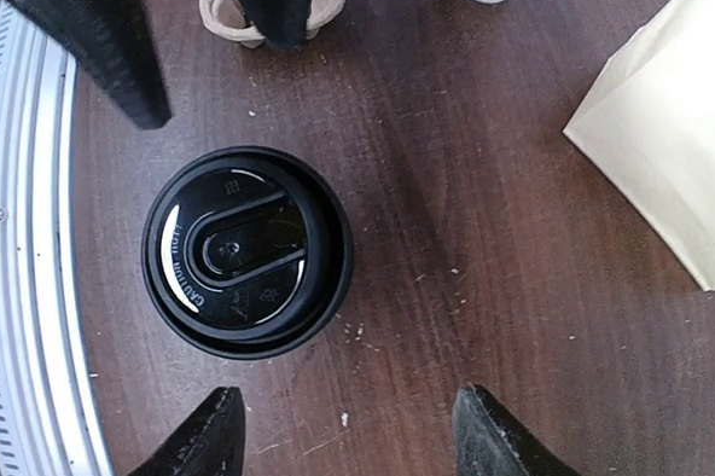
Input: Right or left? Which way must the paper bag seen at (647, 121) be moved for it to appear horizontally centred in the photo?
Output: left
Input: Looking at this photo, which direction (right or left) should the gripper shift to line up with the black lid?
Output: left
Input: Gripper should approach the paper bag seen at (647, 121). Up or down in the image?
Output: up
